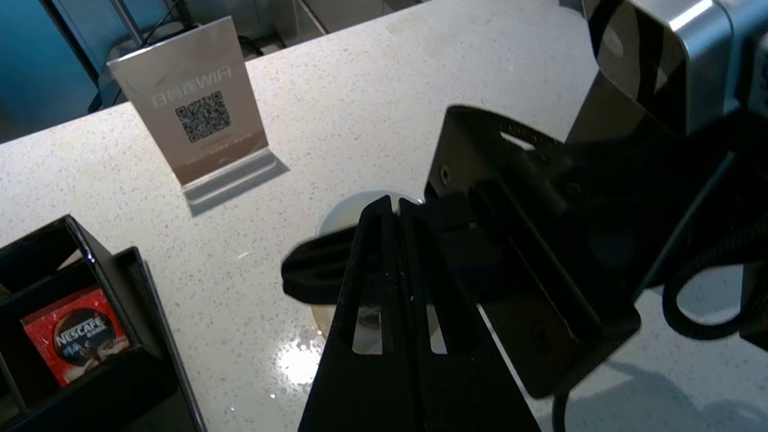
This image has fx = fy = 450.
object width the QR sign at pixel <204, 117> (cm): 4.5
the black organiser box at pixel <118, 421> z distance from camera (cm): 35.7
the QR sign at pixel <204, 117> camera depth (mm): 423
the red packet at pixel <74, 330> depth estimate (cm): 34.6
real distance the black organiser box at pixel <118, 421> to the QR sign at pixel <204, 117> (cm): 27.1
